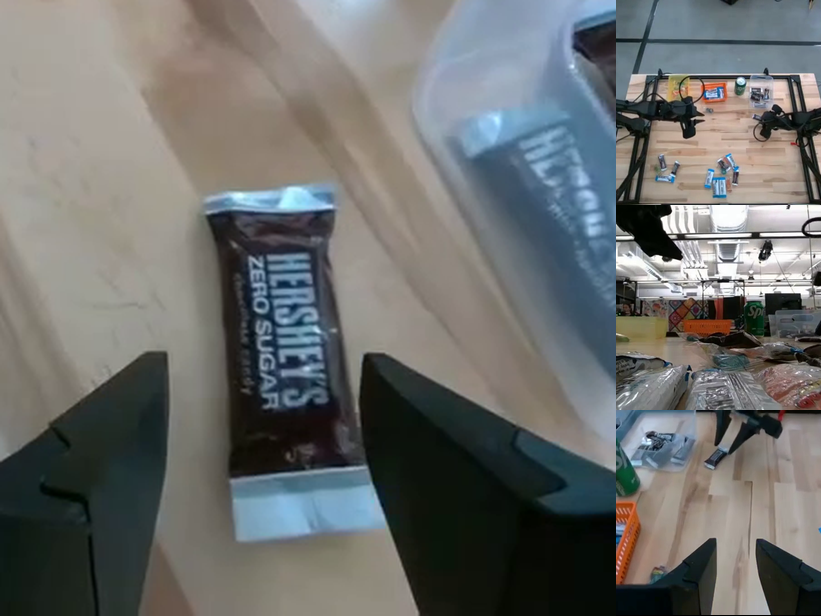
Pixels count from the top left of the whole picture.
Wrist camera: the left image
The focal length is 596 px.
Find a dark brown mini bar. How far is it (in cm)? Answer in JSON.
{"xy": [279, 371], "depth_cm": 13.0}
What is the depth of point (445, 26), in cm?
18.5
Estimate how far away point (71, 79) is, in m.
0.155
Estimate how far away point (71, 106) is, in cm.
15.2
